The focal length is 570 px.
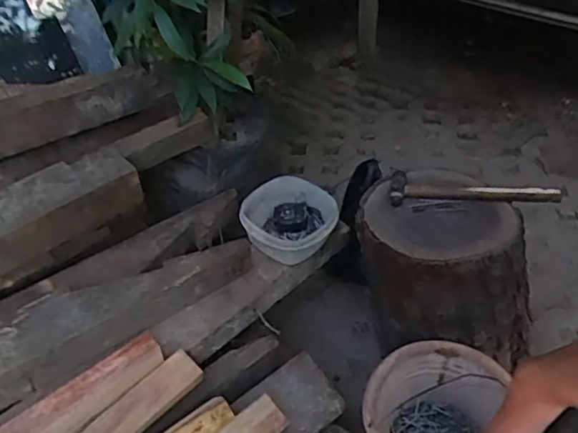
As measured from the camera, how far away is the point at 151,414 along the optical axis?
85.2 cm

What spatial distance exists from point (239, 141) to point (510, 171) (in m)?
0.81

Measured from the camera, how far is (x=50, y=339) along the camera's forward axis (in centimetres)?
87.9

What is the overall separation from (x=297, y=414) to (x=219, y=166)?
67.8cm

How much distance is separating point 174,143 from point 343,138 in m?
0.72

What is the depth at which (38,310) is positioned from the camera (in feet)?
2.98

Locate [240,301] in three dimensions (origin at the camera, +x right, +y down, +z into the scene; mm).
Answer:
(-85, 151, 1010)

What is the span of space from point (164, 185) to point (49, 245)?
13.91 inches

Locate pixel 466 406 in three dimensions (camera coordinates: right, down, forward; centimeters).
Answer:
(32.8, 35.1, 105.5)

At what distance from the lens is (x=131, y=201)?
1.12 m

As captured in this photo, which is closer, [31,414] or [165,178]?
[31,414]

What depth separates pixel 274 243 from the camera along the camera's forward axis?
1.03 meters

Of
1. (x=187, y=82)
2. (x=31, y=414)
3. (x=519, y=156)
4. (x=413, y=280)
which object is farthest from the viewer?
(x=519, y=156)

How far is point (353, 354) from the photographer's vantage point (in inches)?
47.36

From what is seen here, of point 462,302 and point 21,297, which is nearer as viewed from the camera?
point 462,302

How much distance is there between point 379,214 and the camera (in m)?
0.99

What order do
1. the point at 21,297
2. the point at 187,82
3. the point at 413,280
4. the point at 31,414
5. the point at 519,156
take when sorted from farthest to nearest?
1. the point at 519,156
2. the point at 187,82
3. the point at 21,297
4. the point at 413,280
5. the point at 31,414

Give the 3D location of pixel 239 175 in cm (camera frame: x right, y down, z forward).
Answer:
(-12.7, -10.6, 147.7)

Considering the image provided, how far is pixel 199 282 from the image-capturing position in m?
0.99

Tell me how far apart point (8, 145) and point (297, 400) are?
0.73 m

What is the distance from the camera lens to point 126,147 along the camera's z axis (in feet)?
4.06

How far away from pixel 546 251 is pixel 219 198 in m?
0.82

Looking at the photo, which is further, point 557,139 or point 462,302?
point 557,139
